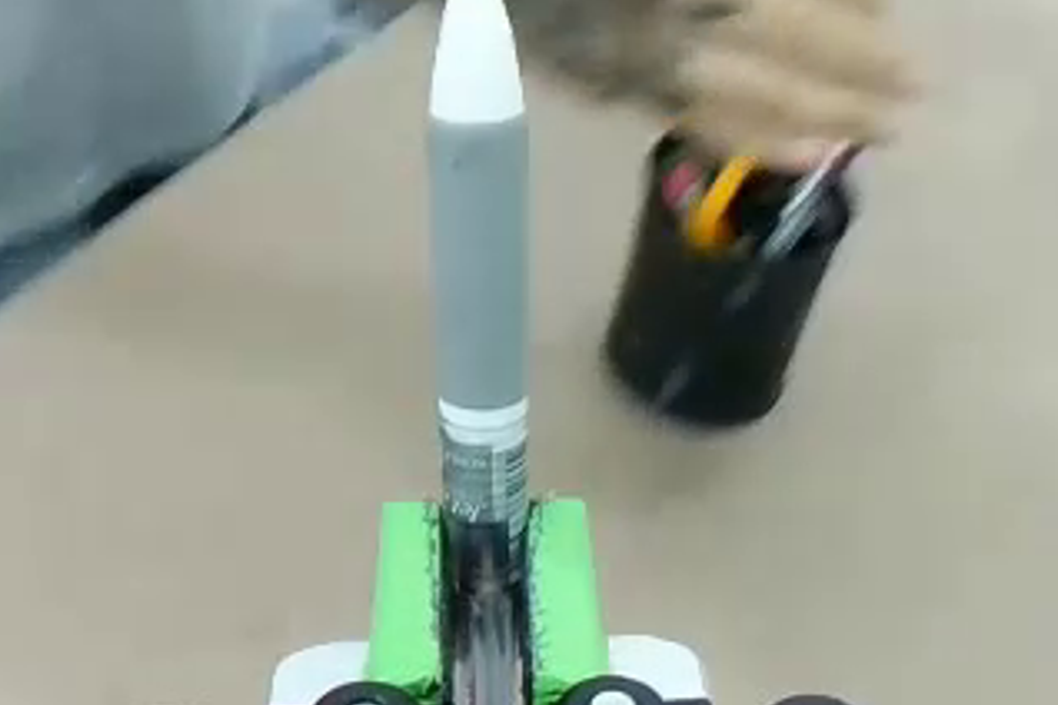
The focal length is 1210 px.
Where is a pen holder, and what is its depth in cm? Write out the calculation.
Position in the image: (703, 327)
Opposite edges: (628, 267), (807, 316)
Apparent size = √((807 - 628)² + (316 - 267)²) = 186 px
Real size ≈ 7.2 cm
Depth = focal length × real size / apparent size = 1210 × 7.2 / 186 = 46.8 cm
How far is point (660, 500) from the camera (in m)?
0.46
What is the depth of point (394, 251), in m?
0.55
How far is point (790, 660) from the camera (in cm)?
40.6
